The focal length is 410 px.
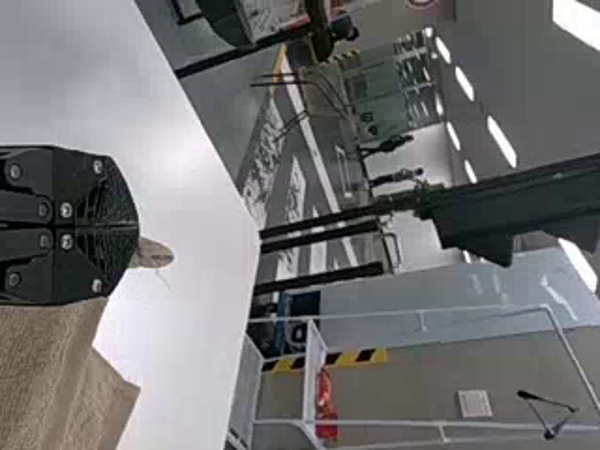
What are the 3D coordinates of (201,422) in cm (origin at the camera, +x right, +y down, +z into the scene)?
(-10.6, 21.2, 42.8)

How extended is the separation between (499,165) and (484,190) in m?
4.672

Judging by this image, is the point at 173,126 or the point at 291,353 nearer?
the point at 173,126

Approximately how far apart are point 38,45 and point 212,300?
0.325 metres

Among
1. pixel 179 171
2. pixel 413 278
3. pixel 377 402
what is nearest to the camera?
pixel 179 171

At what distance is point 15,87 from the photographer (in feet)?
0.949

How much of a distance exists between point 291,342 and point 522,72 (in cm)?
423.9

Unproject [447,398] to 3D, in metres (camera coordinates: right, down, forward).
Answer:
(0.697, 0.828, 1.984)

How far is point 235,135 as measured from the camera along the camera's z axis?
257.9 centimetres

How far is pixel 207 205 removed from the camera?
21.51 inches

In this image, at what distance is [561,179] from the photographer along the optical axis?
1.797m

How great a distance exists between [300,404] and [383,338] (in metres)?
0.591

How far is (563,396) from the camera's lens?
183.2 centimetres

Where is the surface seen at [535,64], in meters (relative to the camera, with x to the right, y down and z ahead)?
(2.521, -1.728, 4.509)

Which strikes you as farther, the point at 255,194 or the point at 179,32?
the point at 255,194

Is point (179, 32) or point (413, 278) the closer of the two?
point (179, 32)

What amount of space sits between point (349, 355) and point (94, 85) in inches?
86.36

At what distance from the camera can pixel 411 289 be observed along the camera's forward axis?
2.612 m

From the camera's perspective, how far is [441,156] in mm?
6552

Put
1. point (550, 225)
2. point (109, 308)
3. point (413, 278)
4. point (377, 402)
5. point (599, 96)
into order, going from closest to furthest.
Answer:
1. point (109, 308)
2. point (550, 225)
3. point (377, 402)
4. point (413, 278)
5. point (599, 96)

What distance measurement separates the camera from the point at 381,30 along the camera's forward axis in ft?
16.754

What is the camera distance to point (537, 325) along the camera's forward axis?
212.4cm

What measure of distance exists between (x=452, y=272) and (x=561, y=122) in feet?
9.378
